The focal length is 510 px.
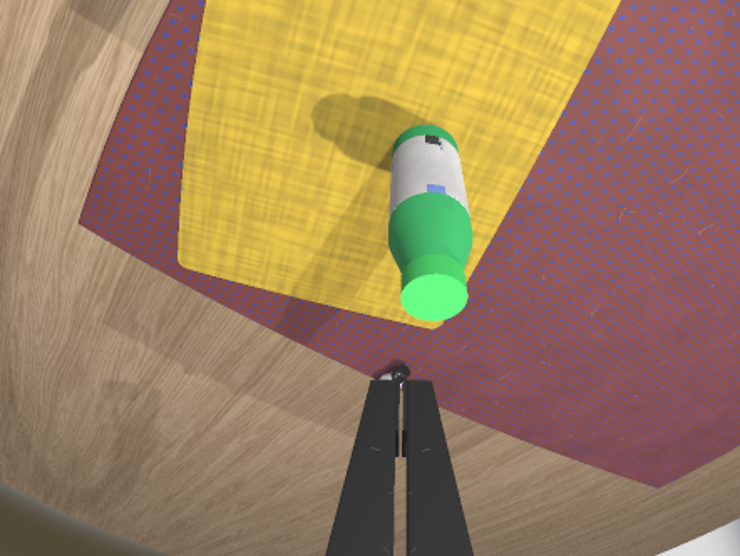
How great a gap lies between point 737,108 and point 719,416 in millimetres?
468

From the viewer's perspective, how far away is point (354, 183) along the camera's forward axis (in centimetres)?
33.8

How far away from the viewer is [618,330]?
0.432 meters

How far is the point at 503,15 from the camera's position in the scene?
25.2cm

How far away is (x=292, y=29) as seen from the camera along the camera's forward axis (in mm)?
266

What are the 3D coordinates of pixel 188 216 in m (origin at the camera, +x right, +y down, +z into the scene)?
(-0.138, -0.045, 0.365)

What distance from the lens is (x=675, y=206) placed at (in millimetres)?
334

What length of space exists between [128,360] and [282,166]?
1.675 m

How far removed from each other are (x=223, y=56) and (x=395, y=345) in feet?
0.941

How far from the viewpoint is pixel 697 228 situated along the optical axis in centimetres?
34.6

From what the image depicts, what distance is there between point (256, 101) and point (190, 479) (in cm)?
261.4

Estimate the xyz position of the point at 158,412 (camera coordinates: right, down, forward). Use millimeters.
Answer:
(-899, 573, 1970)

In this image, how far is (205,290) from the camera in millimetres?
421

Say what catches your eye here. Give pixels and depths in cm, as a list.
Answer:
- bottle (429, 223): 23.4 cm

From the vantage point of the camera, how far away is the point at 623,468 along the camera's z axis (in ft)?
2.109
